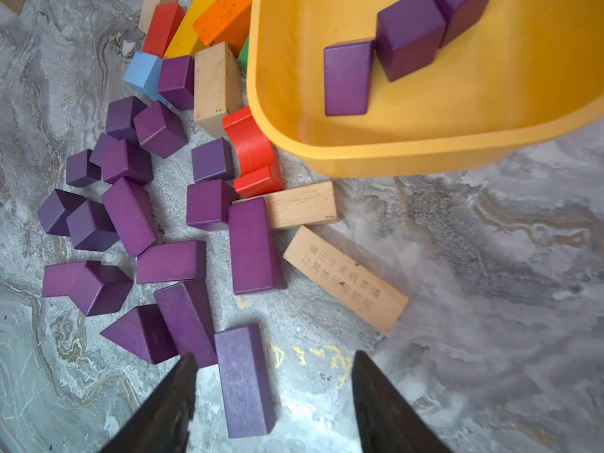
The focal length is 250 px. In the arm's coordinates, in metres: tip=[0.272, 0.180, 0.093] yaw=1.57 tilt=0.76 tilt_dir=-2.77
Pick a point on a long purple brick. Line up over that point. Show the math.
Long purple brick: at (183, 299)
Where the gripper would land: (311, 332)
Error right in the picture ≈ -0.090 m
Error up in the picture ≈ 0.019 m
Picture right, in the arm's axes = (cos(yaw), sin(yaw)) = (cos(1.57), sin(1.57)) = (0.001, 1.000)
Picture up, in the arm's axes = (-sin(yaw), cos(yaw)) = (-1.000, 0.001)
Move = error right × picture right + error up × picture up = -0.090 × (0.001, 1.000) + 0.019 × (-1.000, 0.001) = (-0.019, -0.090) m
New position = tip + move = (0.272, 0.180) + (-0.019, -0.090) = (0.253, 0.090) m
Distance to move = √((-0.019)² + (-0.090)²) = 0.092 m
Lined up before moving (within 0.02 m)? 0.092 ≥ 0.02, so no
